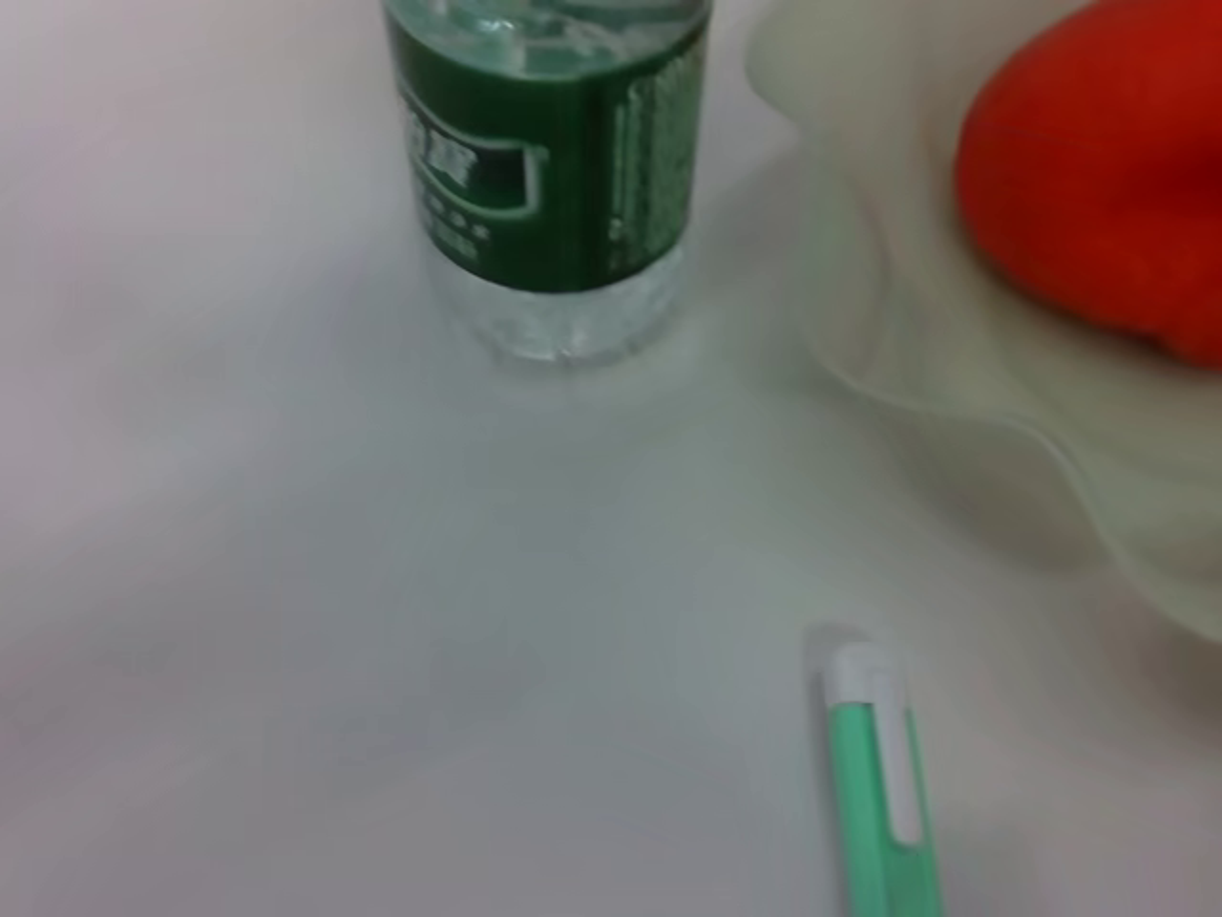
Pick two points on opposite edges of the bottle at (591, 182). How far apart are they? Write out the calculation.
Physical size ≈ 5.5 cm
Edges: (413, 182), (692, 182)
Size in the image = 692 − 413 = 279 px
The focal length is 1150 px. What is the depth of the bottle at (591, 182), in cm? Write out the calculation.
Depth = focal length × physical size ÷ size in the image = 1150 × 5.5 ÷ 279 = 22.7 cm
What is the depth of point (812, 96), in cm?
24.1
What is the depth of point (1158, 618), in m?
0.232
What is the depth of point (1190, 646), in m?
0.228
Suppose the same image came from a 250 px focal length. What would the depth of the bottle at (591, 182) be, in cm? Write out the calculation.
Depth = focal length × physical size ÷ size in the image = 250 × 5.5 ÷ 279 = 4.9 cm
